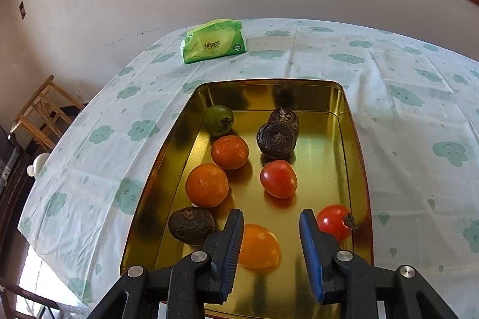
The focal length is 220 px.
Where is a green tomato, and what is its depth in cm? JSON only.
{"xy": [219, 117], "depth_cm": 23.3}
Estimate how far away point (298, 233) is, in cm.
17.9
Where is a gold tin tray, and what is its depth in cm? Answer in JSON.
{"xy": [328, 163], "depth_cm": 22.2}
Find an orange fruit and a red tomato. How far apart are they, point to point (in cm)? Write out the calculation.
Orange fruit: at (207, 182), depth ~ 18.0 cm
Red tomato: at (277, 176), depth ~ 18.5 cm
Difference across the image ~ 6.1 cm
Depth difference = 18.5 - 18.0 = 0.5 cm
Total distance = sqrt(difference across the image**2 + depth difference**2) = sqrt(6.1**2 + 0.5**2) = 6.1 cm
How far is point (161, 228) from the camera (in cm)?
17.8
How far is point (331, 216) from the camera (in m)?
0.158
